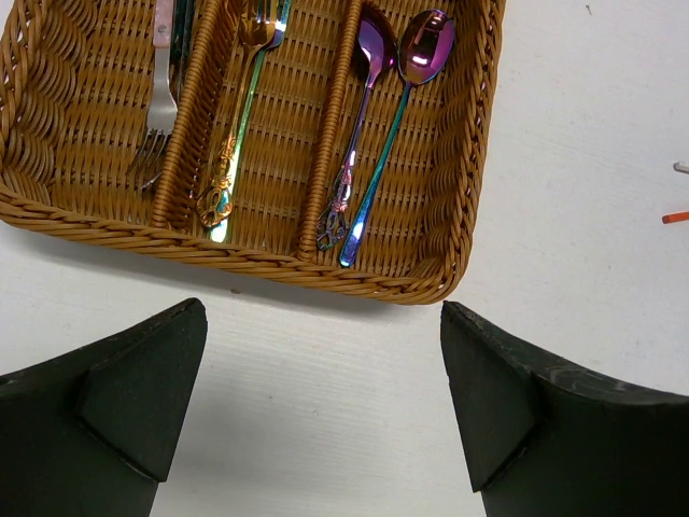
Prompt: Where along the depth axis is the spot at pixel (x=383, y=406), counting from the camera? No need to be exact.
Response: 31 centimetres.

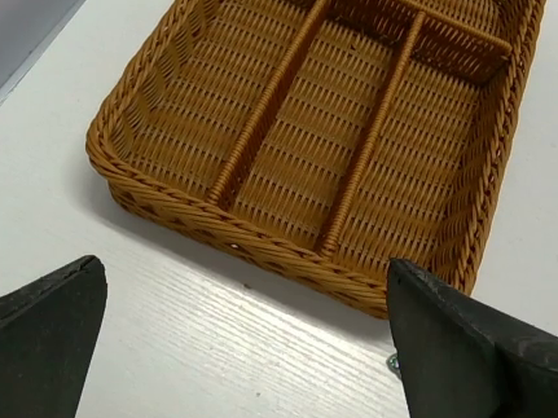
Prompt: Where along the depth axis is the spot at pixel (x=460, y=238), counting from the camera? No need to be exact.
Response: 39 centimetres.

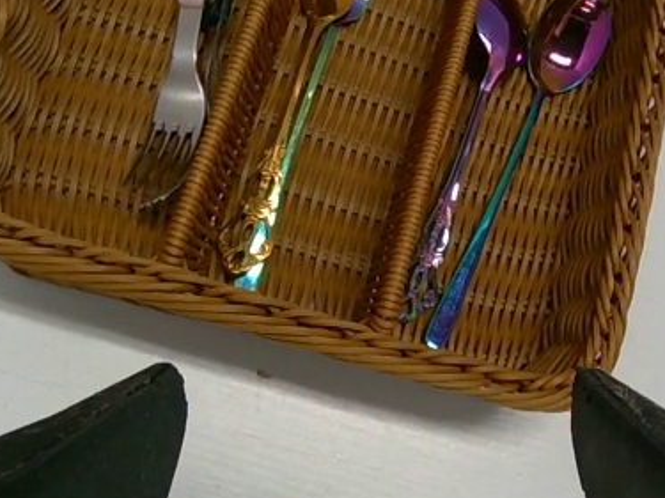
Prompt: Where along the depth axis is the spot at pixel (x=140, y=162), counting from the camera? No need to be exact.
Response: 33 centimetres.

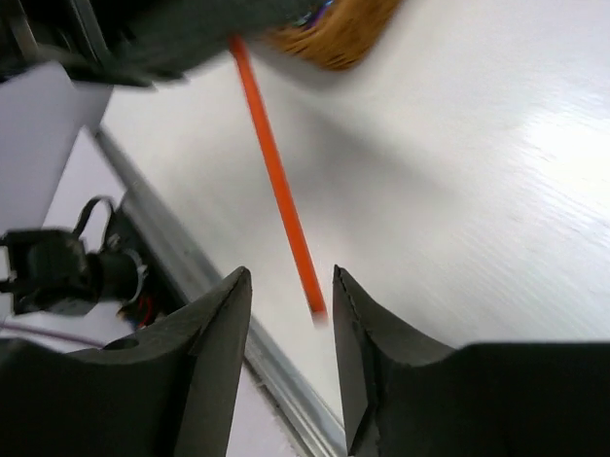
Prompt: Where along the depth axis is the spot at pixel (x=481, y=140), counting from the camera? No need to be exact.
Response: 26 centimetres.

